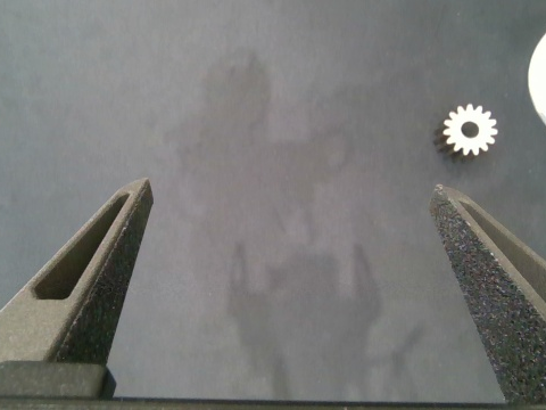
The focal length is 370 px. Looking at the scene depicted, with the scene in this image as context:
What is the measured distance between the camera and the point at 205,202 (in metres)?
0.344

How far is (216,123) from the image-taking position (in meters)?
0.350

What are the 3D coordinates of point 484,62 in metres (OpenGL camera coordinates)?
(0.192, 0.130, -0.339)

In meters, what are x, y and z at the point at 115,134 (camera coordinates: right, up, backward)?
(-0.154, 0.068, -0.355)

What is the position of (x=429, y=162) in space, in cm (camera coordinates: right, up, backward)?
(13.9, 3.8, -33.4)

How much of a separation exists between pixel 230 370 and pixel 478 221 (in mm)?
281

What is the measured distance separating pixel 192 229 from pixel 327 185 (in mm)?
130

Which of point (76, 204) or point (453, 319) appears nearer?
point (453, 319)

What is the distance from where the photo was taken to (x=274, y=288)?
0.333 metres

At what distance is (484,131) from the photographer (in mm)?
306

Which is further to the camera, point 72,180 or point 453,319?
point 72,180

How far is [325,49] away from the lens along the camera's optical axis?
35.0 centimetres

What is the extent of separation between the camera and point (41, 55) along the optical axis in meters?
0.368

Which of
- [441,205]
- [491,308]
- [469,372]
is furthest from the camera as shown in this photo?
[469,372]

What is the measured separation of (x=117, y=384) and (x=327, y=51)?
1.199 feet

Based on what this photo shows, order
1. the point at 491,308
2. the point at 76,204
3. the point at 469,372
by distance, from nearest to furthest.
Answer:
the point at 491,308 < the point at 469,372 < the point at 76,204

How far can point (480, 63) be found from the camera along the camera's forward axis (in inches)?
13.37

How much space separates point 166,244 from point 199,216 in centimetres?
4.0

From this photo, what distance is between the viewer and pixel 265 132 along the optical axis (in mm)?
346

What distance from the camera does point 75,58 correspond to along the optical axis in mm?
365

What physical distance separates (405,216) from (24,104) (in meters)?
0.388

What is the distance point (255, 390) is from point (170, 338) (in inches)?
3.51

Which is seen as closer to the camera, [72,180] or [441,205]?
[441,205]
